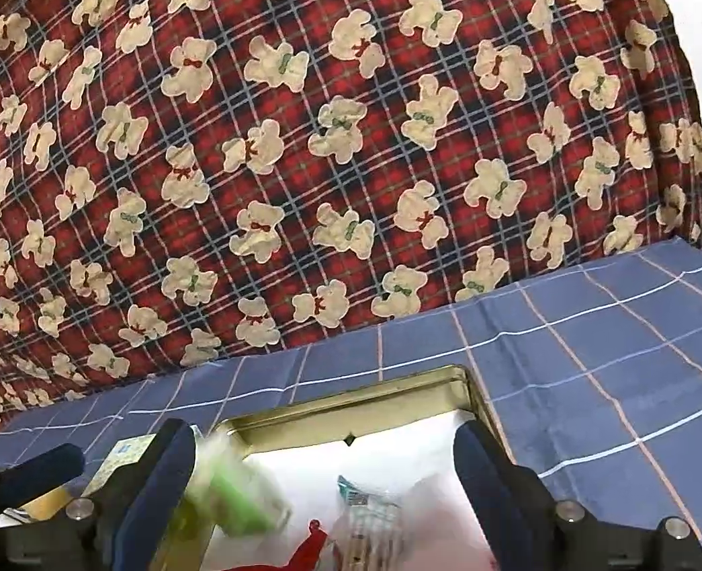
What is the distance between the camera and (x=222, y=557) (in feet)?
0.706

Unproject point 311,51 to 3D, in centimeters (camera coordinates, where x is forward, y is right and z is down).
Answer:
(39.7, -3.9, -25.5)

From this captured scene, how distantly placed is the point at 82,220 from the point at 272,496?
1.357ft

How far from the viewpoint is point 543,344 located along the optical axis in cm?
35.5

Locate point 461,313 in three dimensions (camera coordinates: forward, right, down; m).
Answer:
(0.463, 0.127, 0.031)

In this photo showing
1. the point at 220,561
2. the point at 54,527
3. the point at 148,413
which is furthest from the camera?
the point at 148,413

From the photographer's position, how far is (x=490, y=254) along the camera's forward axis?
0.481m

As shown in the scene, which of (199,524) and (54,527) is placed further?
(199,524)

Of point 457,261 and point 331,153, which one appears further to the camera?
point 457,261

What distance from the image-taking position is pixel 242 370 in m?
0.483

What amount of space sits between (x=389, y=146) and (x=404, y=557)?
15.69 inches

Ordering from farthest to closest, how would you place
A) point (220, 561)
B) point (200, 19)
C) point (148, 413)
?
point (148, 413), point (200, 19), point (220, 561)

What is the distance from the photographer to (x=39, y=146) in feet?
1.341

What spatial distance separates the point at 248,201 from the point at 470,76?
0.951 ft

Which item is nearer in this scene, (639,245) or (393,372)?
(393,372)

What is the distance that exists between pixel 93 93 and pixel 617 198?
66.3cm

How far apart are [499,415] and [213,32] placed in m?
0.463

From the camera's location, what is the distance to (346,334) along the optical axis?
0.497 m

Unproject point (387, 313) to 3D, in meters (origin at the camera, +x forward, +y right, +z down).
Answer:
(0.513, 0.045, 0.034)

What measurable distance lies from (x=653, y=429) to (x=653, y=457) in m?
0.026

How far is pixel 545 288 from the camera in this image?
1.469ft

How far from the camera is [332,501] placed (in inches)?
9.63

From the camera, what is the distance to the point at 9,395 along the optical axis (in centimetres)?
59.4
